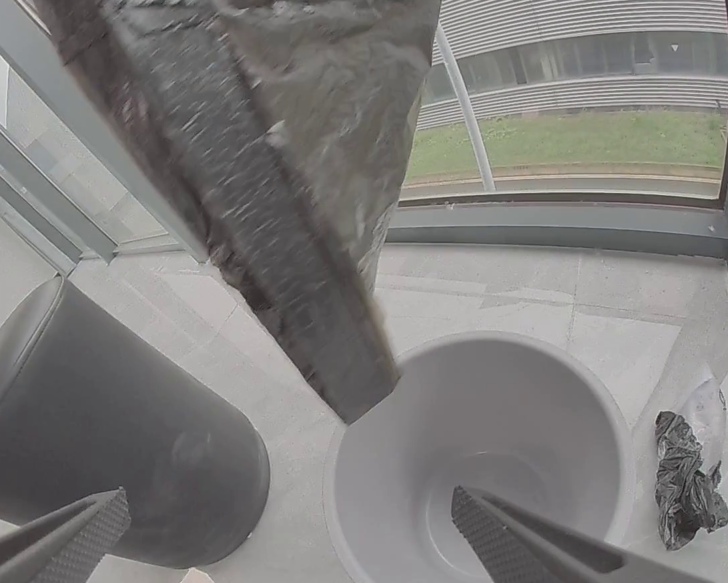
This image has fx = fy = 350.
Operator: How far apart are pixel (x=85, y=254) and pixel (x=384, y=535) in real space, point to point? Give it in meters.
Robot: approx. 3.673 m
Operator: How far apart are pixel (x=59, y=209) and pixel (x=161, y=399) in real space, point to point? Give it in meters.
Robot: approx. 2.333 m
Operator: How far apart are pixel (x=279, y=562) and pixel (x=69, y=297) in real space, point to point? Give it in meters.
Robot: approx. 0.480 m
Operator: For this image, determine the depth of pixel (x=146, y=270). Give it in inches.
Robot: approx. 58.8 in
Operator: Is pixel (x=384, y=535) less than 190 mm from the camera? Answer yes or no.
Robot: no
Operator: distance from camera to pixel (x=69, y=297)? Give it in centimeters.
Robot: approx. 30.6 cm
